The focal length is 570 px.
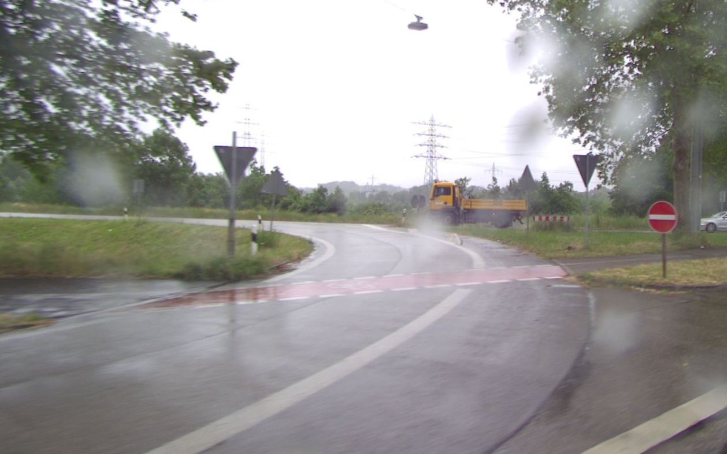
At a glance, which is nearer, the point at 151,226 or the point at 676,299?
the point at 676,299

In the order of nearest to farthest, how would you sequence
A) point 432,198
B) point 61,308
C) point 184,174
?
point 61,308 → point 432,198 → point 184,174

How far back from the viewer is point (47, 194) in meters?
69.2

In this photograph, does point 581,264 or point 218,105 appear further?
point 218,105

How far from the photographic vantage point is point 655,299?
28.4 ft

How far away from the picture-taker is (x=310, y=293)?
10.8 m

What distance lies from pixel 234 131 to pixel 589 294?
9329 millimetres

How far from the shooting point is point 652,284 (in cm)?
999

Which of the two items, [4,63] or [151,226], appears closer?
[4,63]

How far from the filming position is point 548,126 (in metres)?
19.7

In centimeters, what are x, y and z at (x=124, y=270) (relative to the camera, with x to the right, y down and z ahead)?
(-532, 92, 1371)

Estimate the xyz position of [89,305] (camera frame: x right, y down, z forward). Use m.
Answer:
(-4.47, 1.24, 10.14)

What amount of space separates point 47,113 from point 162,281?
5886 mm

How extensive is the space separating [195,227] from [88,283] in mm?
24721

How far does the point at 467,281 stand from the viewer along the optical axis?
451 inches

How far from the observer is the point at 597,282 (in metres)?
10.5

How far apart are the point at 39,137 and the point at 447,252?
11182 millimetres

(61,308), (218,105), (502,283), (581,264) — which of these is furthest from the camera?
(218,105)

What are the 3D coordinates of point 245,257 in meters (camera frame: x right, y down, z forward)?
(-2.85, 0.73, 14.64)

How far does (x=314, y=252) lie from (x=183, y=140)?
146 ft

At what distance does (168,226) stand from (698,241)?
3157 cm

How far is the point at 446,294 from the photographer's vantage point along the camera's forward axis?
978 centimetres

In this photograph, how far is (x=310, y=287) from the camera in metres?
11.5
